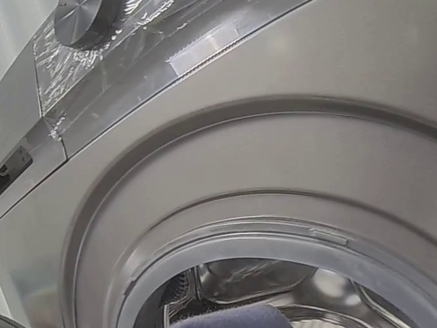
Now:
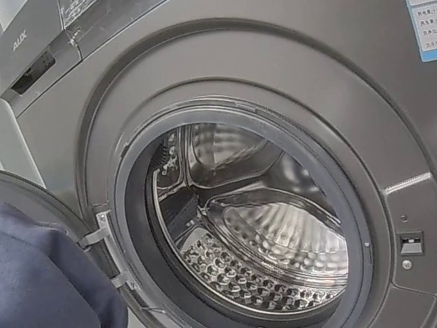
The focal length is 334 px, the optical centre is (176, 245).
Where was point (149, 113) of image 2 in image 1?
[167, 238]
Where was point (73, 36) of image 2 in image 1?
[55, 127]
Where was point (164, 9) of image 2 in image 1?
[190, 84]
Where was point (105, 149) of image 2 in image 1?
[103, 280]
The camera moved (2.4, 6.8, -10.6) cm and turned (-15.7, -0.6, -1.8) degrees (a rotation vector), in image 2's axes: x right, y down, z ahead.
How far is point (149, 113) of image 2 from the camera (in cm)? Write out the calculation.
Same point in image 1: (167, 238)
Lens distortion: too large to triangulate
Estimated depth ≈ 34.1 cm
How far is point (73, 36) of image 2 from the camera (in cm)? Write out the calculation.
Same point in image 1: (55, 127)
Lens distortion: too large to triangulate
Estimated depth ≈ 32.4 cm
